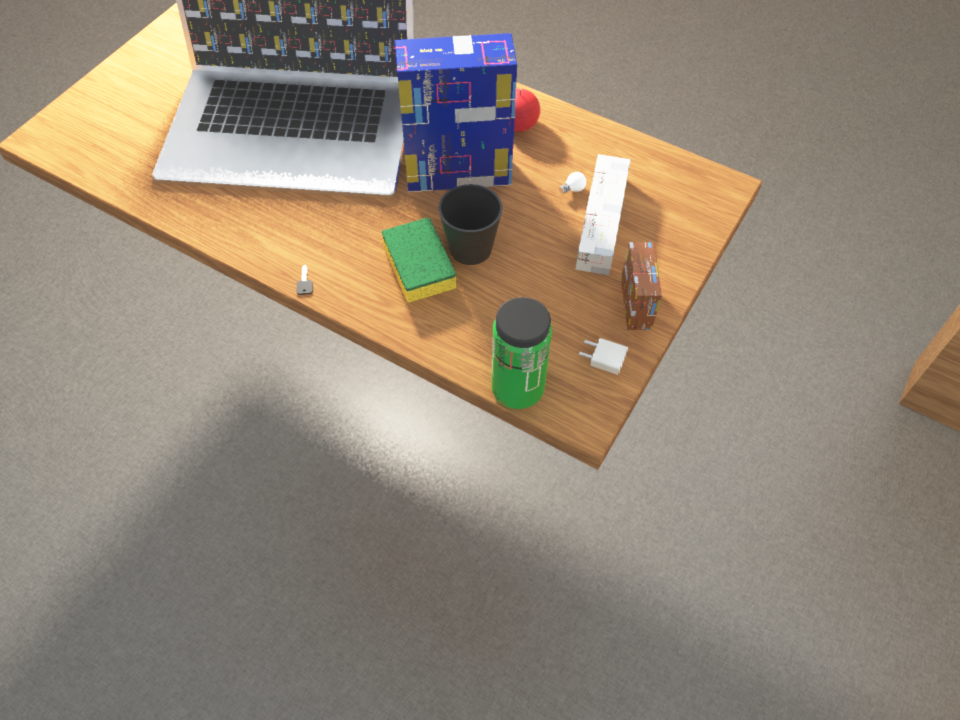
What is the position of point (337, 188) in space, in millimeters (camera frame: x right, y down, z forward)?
(-199, -239, 1235)

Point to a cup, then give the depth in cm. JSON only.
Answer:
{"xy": [470, 215], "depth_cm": 118.2}

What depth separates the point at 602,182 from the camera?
1.207 meters

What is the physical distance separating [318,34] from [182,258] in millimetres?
1225

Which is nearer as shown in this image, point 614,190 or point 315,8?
point 614,190

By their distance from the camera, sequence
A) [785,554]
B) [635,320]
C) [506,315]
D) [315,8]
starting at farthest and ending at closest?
[785,554] → [315,8] → [635,320] → [506,315]

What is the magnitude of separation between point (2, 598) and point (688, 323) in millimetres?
1704

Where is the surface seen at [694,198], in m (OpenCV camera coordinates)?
(0.301, -0.227, 1.245)

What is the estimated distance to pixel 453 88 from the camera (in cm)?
110.1

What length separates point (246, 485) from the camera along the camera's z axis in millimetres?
2022

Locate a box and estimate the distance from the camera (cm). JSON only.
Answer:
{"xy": [603, 215], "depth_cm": 117.5}

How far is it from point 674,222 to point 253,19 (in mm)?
680

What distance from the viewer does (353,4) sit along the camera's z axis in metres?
1.271

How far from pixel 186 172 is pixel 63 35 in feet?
6.664

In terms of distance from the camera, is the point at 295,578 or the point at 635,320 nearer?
the point at 635,320

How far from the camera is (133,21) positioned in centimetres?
291.2

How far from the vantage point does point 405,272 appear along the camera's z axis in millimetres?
1133

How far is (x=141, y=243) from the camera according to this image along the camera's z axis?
94.67 inches

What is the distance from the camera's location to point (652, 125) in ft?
8.730
